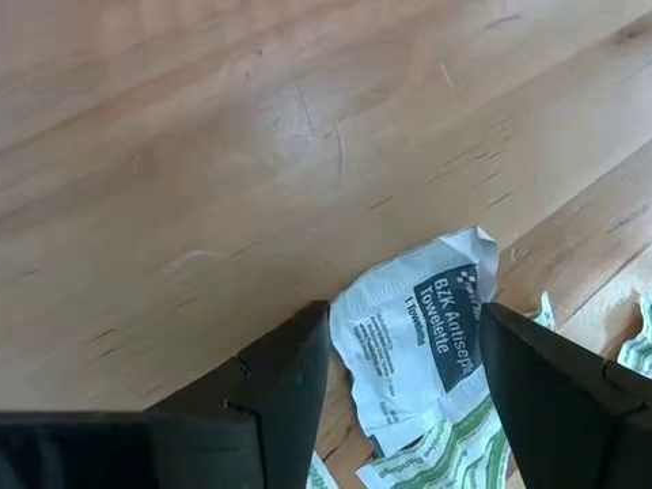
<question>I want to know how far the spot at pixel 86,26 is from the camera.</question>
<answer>Approx. 2.8 in.</answer>
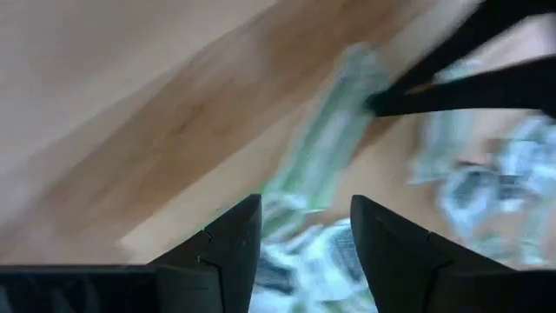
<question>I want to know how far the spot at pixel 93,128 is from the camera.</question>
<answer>Approx. 4.0 in.</answer>
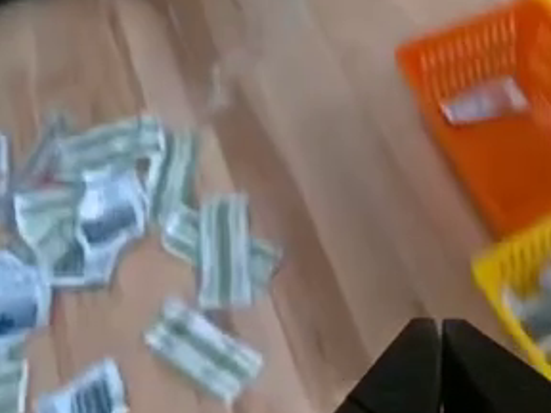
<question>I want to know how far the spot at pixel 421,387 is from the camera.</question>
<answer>Approx. 2.9 in.</answer>
